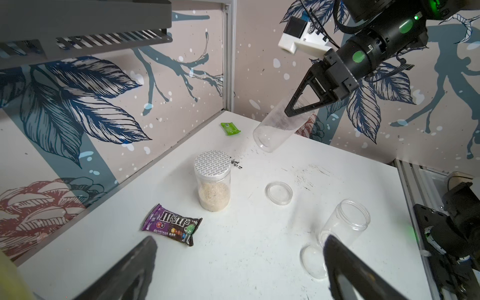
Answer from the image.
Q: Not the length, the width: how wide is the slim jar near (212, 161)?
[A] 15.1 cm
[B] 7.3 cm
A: [B]
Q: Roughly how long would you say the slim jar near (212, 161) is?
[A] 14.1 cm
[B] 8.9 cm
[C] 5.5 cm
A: [A]
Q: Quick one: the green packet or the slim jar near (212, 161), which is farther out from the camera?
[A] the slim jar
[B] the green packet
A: [B]
